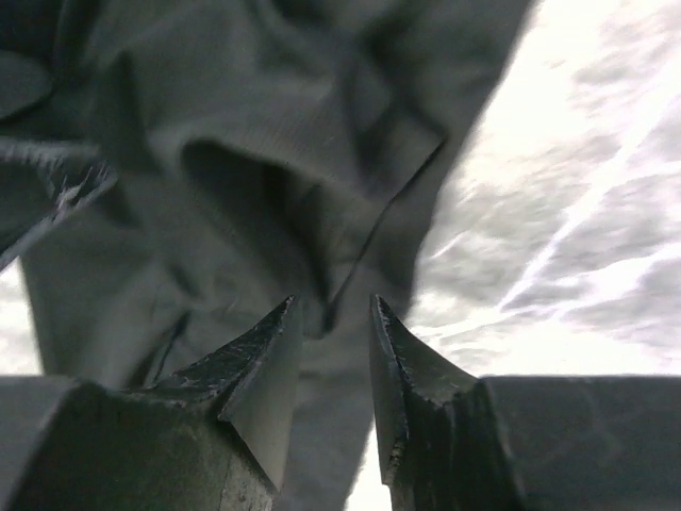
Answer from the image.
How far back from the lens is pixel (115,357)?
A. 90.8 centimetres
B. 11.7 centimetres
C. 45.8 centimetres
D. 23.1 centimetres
D.
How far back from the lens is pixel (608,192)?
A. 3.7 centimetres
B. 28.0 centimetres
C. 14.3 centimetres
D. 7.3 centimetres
C.
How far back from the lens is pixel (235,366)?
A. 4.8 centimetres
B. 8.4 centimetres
B.
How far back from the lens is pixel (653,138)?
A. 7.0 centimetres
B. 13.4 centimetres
B.
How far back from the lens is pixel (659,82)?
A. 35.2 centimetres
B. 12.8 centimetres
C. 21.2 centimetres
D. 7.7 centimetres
B.
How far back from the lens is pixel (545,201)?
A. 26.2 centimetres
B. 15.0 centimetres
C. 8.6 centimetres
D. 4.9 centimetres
B.
